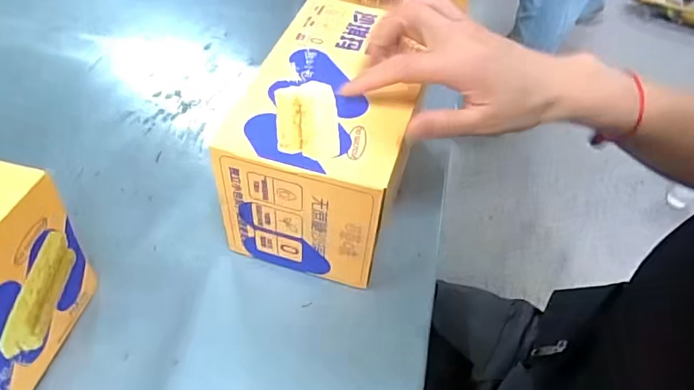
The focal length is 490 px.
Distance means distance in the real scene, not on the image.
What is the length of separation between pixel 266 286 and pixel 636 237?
1106 mm

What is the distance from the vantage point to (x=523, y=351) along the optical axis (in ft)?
1.561

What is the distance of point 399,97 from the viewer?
38.1cm

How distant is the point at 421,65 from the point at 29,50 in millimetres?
505

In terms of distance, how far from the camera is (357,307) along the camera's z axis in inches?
15.95

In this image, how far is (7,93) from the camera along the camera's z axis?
1.772 ft

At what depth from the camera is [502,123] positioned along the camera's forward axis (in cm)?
35.2

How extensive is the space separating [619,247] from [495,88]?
0.995 meters

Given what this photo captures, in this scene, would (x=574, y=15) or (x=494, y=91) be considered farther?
(x=574, y=15)

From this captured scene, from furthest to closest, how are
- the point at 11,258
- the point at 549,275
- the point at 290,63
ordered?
the point at 549,275 → the point at 290,63 → the point at 11,258

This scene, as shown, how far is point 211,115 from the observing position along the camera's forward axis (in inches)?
21.37

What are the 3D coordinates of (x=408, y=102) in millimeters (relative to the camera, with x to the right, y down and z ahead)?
(48, -71, 380)

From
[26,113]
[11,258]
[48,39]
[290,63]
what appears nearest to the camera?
[11,258]

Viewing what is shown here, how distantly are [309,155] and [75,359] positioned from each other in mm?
235

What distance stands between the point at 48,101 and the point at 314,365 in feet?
1.359

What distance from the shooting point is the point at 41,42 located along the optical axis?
59.6 cm

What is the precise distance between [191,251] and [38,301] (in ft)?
0.420

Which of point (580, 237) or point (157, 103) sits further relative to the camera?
point (580, 237)

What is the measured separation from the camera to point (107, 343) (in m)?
0.371

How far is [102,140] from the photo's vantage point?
508 mm

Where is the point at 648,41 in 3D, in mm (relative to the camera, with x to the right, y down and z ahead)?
(1155, -586, 1912)

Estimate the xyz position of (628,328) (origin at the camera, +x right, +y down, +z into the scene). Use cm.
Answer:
(22.6, 10.8, 39.3)

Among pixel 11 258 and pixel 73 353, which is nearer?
pixel 11 258
